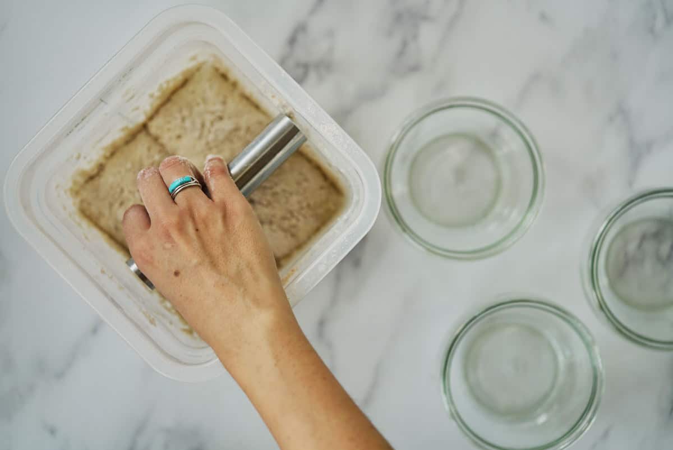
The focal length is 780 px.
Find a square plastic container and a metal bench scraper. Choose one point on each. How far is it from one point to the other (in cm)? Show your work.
Square plastic container: pixel (131, 108), depth ≈ 55.4 cm
Metal bench scraper: pixel (256, 162), depth ≈ 52.1 cm
Difference across the image ≈ 10.0 cm
Depth difference = 55.4 - 52.1 = 3.3 cm
Total distance = √(difference across the image² + depth difference²) = √(10.0² + 3.3²) = 10.5 cm
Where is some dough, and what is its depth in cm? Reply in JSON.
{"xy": [225, 137], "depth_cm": 55.5}
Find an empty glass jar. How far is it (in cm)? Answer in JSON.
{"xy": [463, 178], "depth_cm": 60.0}
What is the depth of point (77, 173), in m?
0.55
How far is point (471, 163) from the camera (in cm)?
60.0
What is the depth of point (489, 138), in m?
0.60
